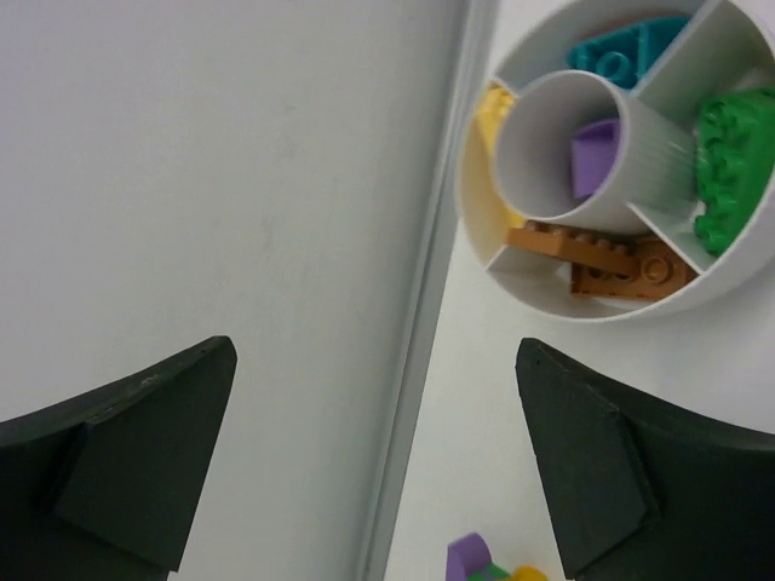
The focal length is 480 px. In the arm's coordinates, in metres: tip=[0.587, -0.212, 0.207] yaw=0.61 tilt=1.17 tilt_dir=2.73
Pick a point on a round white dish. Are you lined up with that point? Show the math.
Round white dish: pixel (606, 317)
Spot straight below the gripper: (651, 328)
Error right in the picture: about 0.017 m (as if seen from straight overhead; perspective puts the point's pixel left of the landing spot)
Error up in the picture: about 0.008 m
Picture right, in the arm's axes = (cos(yaw), sin(yaw)) = (cos(0.61), sin(0.61)) = (0.820, 0.573)
Picture up, in the arm's axes = (-sin(yaw), cos(yaw)) = (-0.573, 0.820)
Move = error right * picture right + error up * picture up = 0.017 * (0.820, 0.573) + 0.008 * (-0.573, 0.820) = (0.009, 0.016) m
New position = tip + move = (0.587, -0.212) + (0.009, 0.016) = (0.596, -0.196) m
Length of the move = sqrt(0.009^2 + 0.016^2) = 0.018 m
Lined up (within 0.02 m)? 0.018 < 0.02, so yes
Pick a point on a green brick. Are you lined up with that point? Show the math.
Green brick: pixel (733, 164)
Spot straight below the gripper: (651, 328)
Error right in the picture: about 0.063 m
Error up in the picture: about 0.069 m
Picture right, in the arm's axes = (cos(yaw), sin(yaw)) = (cos(0.61), sin(0.61)) = (0.820, 0.573)
Picture up, in the arm's axes = (-sin(yaw), cos(yaw)) = (-0.573, 0.820)
Move = error right * picture right + error up * picture up = 0.063 * (0.820, 0.573) + 0.069 * (-0.573, 0.820) = (0.012, 0.093) m
New position = tip + move = (0.587, -0.212) + (0.012, 0.093) = (0.599, -0.119) m
Length of the move = sqrt(0.012^2 + 0.093^2) = 0.094 m
Lined up (within 0.02 m)? 0.094 >= 0.02, so no
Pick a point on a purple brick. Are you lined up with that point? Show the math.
Purple brick: pixel (593, 157)
Spot straight below the gripper: (651, 328)
Error right in the picture: about 0.008 m (as if seen from straight overhead; perspective puts the point's pixel left of the landing spot)
Error up in the picture: about 0.083 m
Picture right, in the arm's axes = (cos(yaw), sin(yaw)) = (cos(0.61), sin(0.61)) = (0.820, 0.573)
Picture up, in the arm's axes = (-sin(yaw), cos(yaw)) = (-0.573, 0.820)
Move = error right * picture right + error up * picture up = 0.008 * (0.820, 0.573) + 0.083 * (-0.573, 0.820) = (-0.041, 0.073) m
New position = tip + move = (0.587, -0.212) + (-0.041, 0.073) = (0.546, -0.139) m
Length of the move = sqrt((-0.041)^2 + 0.073^2) = 0.084 m
Lined up (within 0.02 m)? 0.084 >= 0.02, so no
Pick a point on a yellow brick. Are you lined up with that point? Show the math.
Yellow brick: pixel (489, 115)
Spot straight below the gripper: (651, 328)
Error right in the picture: about -0.031 m
Error up in the picture: about 0.109 m
Picture right, in the arm's axes = (cos(yaw), sin(yaw)) = (cos(0.61), sin(0.61)) = (0.820, 0.573)
Picture up, in the arm's axes = (-sin(yaw), cos(yaw)) = (-0.573, 0.820)
Move = error right * picture right + error up * picture up = -0.031 * (0.820, 0.573) + 0.109 * (-0.573, 0.820) = (-0.088, 0.072) m
New position = tip + move = (0.587, -0.212) + (-0.088, 0.072) = (0.499, -0.140) m
Length of the move = sqrt((-0.088)^2 + 0.072^2) = 0.114 m
Lined up (within 0.02 m)? 0.114 >= 0.02, so no
